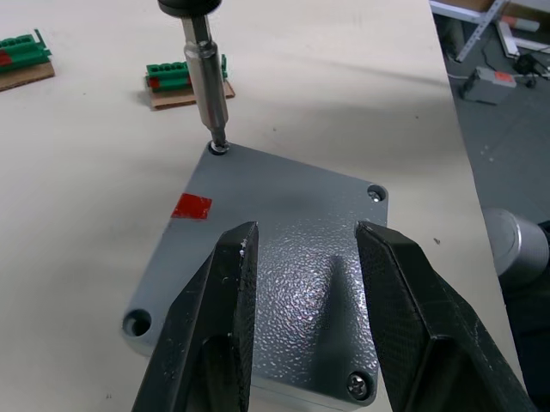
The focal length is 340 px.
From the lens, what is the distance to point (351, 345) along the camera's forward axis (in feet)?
0.311

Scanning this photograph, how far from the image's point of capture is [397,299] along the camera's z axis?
6.8cm

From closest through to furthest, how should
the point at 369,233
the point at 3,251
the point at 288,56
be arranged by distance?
the point at 369,233
the point at 3,251
the point at 288,56

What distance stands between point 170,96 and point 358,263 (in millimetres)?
146

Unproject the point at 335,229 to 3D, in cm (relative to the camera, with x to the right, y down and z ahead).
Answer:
(2.0, 0.8, 11.3)

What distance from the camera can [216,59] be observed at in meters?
0.092

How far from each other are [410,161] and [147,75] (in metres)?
0.157

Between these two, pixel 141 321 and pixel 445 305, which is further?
pixel 141 321

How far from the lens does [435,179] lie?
0.193 meters

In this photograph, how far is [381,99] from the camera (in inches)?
8.77

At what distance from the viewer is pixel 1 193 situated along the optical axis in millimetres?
150

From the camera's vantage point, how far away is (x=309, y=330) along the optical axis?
95 millimetres

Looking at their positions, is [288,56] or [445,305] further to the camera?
[288,56]

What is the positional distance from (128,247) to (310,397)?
9.5cm

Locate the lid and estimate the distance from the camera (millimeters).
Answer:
(284,284), 100 millimeters

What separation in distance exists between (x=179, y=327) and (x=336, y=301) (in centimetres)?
5.2

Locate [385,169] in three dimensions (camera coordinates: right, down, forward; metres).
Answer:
(0.062, -0.021, 0.191)

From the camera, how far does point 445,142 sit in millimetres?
211
